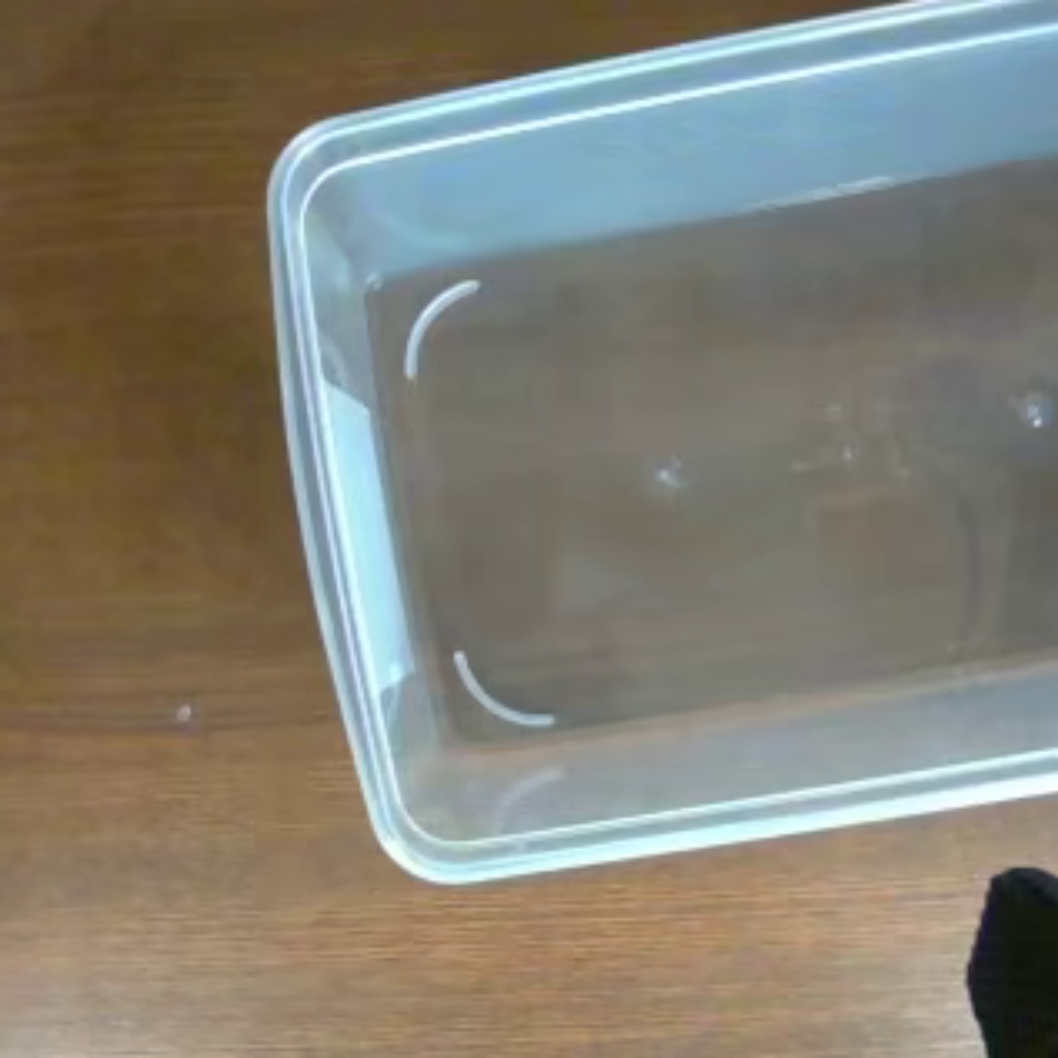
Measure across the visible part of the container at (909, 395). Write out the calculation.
Physical size ≈ 18.8 cm
Edge pixels: (879, 13), (1012, 796)
Size in the image = sqrt((1012 - 879)^2 + (796 - 13)^2) = 794 px
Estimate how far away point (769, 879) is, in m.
0.352
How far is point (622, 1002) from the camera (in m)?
0.354
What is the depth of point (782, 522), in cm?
35.4
